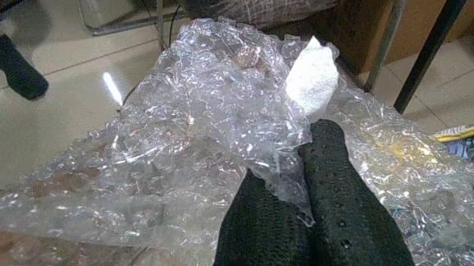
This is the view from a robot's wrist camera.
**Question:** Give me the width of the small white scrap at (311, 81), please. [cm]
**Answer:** 1.3

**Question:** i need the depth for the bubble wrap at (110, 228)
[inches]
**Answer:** 4.3

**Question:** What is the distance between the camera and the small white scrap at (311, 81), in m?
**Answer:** 0.087

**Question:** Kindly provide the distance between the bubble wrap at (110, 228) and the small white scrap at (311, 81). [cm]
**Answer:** 8.0

